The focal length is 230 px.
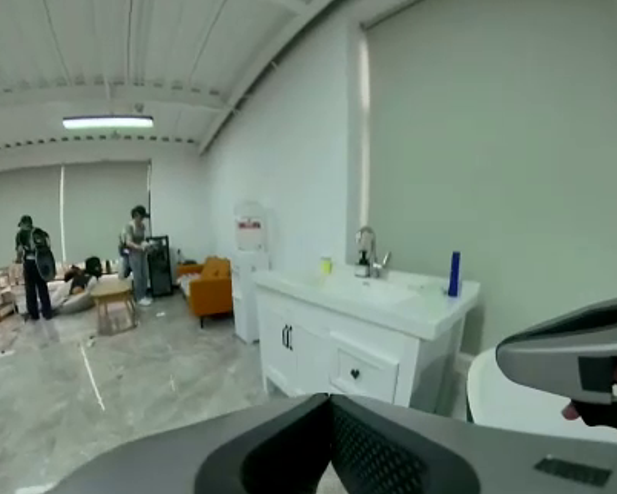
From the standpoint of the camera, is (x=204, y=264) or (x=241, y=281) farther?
(x=204, y=264)

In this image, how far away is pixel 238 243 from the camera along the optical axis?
2.06 meters

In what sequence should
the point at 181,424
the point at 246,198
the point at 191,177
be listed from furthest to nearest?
the point at 191,177, the point at 246,198, the point at 181,424

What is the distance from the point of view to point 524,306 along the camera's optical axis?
2.382ft

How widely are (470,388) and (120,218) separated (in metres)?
5.05

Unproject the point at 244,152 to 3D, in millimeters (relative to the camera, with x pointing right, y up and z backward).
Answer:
(-751, 1122, -2676)

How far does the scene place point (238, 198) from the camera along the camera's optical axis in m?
2.85

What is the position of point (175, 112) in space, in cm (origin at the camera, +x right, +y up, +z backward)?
(-195.7, 202.7, -305.6)

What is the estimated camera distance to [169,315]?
274.8 centimetres

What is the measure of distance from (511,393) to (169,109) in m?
4.38

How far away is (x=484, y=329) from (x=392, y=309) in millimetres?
650

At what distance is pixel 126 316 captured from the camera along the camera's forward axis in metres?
2.57

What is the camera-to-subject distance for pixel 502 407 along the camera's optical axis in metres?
0.45

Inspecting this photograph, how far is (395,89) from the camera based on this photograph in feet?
4.06

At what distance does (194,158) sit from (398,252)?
4.43 metres

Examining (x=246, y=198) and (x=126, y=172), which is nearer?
(x=246, y=198)

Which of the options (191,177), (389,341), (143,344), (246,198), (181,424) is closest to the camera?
(389,341)

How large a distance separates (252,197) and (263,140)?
0.60 meters

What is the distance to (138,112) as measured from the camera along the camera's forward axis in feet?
9.13

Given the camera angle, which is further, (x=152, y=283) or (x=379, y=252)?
(x=152, y=283)

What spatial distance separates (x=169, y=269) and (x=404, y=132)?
4.01m

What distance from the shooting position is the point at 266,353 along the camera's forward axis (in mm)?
1232

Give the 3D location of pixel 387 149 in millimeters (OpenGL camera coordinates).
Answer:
(458, 592, -1309)
